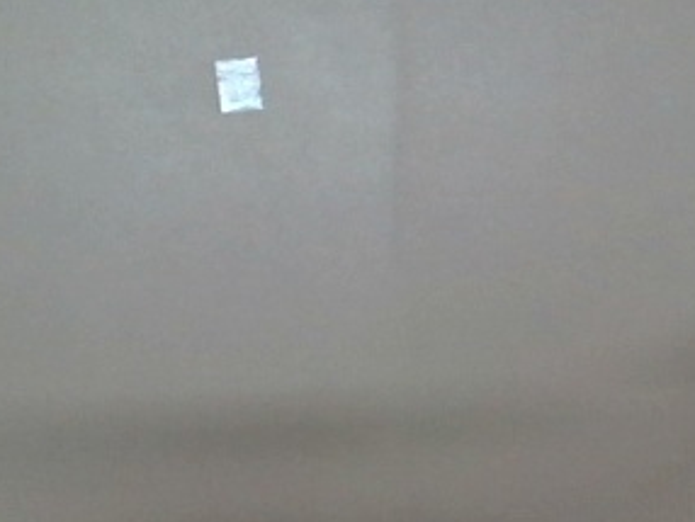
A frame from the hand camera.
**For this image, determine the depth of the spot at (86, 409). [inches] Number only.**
23

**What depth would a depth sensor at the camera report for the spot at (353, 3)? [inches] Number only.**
23

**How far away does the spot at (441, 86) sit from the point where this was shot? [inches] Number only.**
23

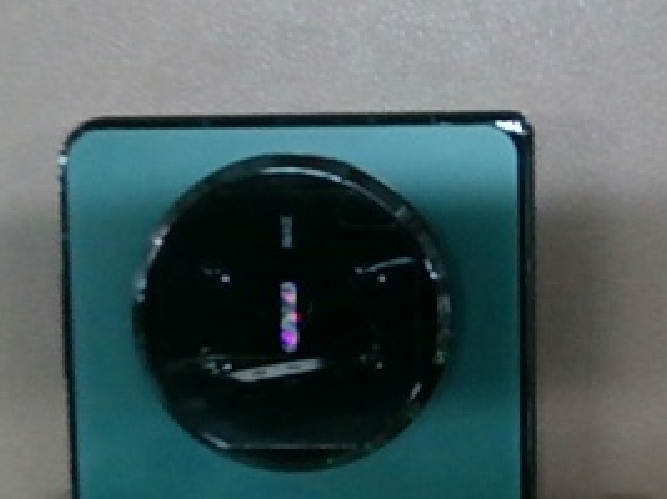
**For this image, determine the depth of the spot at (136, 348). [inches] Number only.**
5

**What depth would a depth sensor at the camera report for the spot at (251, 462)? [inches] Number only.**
5

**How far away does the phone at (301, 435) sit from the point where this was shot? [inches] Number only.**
5

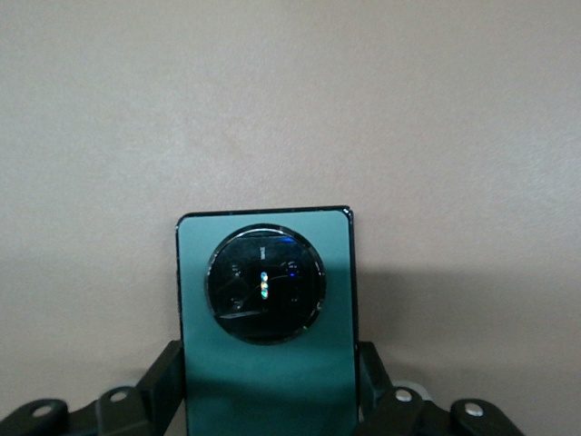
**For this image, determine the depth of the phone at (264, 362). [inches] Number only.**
5

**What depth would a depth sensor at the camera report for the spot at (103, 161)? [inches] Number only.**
6

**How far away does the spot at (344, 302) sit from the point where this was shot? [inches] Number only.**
5

